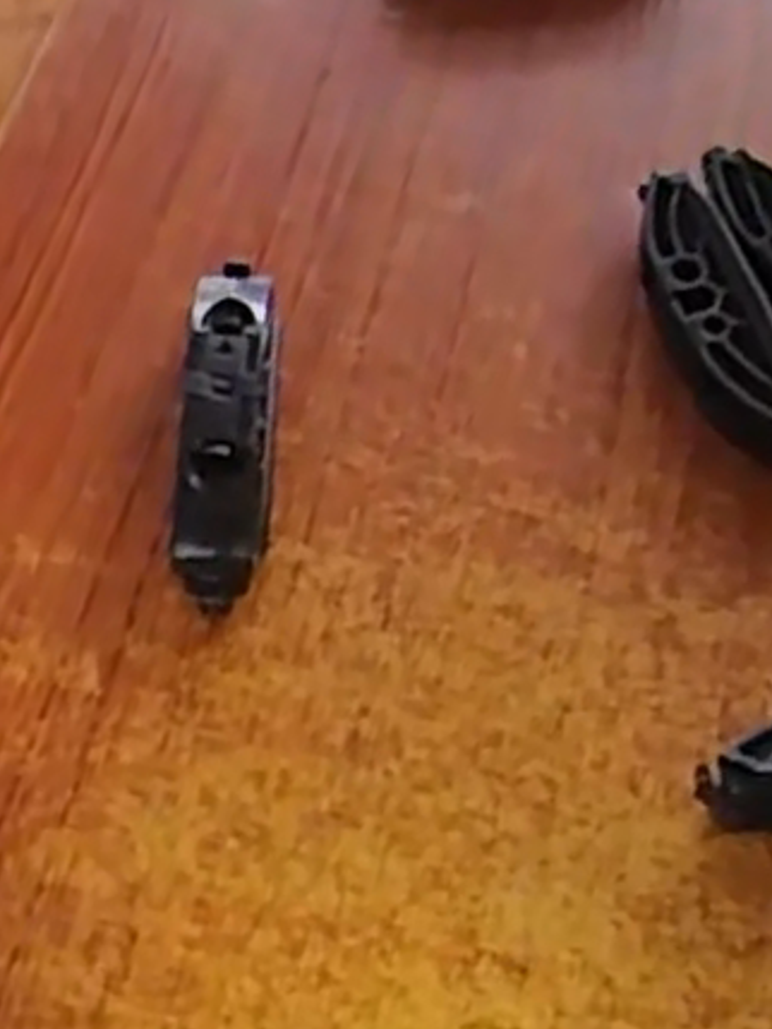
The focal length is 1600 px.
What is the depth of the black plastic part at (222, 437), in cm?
32.6
